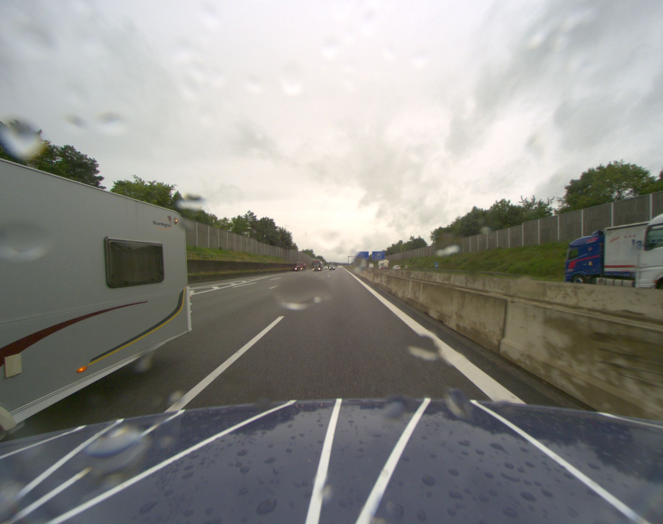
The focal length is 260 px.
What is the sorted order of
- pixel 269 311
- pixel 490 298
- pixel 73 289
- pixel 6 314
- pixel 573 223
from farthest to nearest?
pixel 573 223, pixel 490 298, pixel 269 311, pixel 73 289, pixel 6 314

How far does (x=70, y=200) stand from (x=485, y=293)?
13.4 m

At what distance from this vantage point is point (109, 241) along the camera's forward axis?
10.4ft

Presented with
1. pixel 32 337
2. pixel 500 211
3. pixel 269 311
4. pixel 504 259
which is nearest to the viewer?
pixel 32 337

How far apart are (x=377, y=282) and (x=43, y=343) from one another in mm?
17528

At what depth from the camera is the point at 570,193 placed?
40101mm

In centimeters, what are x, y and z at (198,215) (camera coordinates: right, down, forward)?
(-2406, -840, 4880)

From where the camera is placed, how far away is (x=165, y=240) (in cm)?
413

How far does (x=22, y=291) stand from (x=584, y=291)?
10.6 meters

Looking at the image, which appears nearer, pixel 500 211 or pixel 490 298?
pixel 490 298

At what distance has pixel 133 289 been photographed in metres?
3.56

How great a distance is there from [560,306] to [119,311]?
10.4 meters

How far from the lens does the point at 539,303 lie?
8381 mm

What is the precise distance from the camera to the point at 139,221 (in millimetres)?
3631

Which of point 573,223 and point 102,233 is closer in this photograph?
point 102,233

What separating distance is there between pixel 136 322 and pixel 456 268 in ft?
179

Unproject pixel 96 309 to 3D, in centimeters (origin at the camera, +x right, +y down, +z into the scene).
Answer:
(-256, 53, 294)

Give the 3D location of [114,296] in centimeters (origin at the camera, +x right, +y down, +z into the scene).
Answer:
(-255, 41, 316)

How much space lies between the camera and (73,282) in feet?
8.90

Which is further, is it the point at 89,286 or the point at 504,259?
the point at 504,259

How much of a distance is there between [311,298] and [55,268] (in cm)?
1104

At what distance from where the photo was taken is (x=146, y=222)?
3.76 m

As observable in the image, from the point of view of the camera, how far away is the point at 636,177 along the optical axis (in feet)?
109
